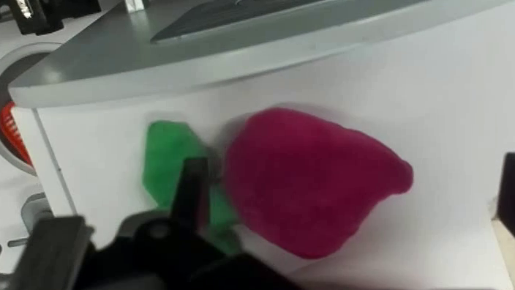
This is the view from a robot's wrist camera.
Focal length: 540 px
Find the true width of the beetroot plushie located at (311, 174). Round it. 6 centimeters
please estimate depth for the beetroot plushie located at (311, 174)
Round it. 20 centimeters
